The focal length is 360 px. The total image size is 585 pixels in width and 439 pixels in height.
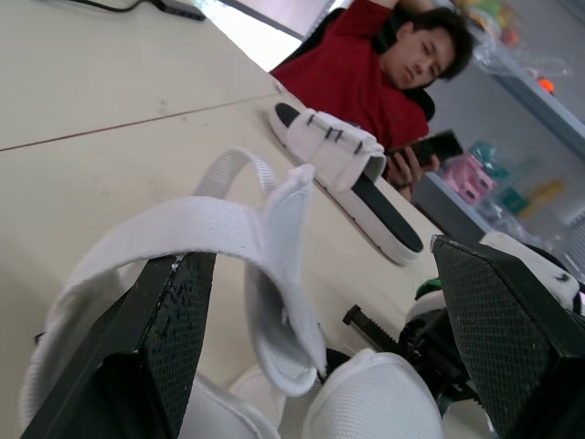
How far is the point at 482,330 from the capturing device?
0.078 m

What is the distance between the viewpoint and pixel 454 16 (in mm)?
947

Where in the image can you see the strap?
(274,238)

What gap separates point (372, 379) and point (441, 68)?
104.1 cm

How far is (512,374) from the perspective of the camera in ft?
0.221

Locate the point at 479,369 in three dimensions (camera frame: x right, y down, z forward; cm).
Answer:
(4.1, 3.3, 7.9)

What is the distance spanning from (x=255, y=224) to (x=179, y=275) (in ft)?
0.070

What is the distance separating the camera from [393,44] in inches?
40.26

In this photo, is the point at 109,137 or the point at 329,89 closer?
the point at 109,137

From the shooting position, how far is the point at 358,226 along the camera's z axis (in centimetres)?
42.8

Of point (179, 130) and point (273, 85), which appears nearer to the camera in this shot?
point (179, 130)

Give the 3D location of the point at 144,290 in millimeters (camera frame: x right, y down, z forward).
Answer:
(-27, 13, 65)

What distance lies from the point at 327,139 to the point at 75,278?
372mm

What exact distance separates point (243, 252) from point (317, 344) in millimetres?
60

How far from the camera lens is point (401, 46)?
99.0cm

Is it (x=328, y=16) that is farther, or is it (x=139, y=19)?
(x=328, y=16)

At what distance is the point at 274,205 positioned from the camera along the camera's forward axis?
0.094 m

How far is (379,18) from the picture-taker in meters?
1.006
